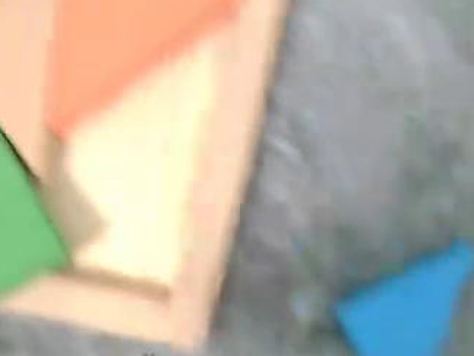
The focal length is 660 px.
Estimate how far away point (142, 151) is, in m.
0.15
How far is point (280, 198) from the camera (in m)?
0.16
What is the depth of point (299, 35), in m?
0.15
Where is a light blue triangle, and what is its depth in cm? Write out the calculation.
Location: (405, 317)
Edges: (334, 302), (447, 337)
Size in the image = sqrt((447 - 334)**2 + (337 - 302)**2) = 118 px
True size ~ 2.7 cm
Distance = focal length * true size / size in the image = 660 * 2.7 / 118 = 15.1 cm
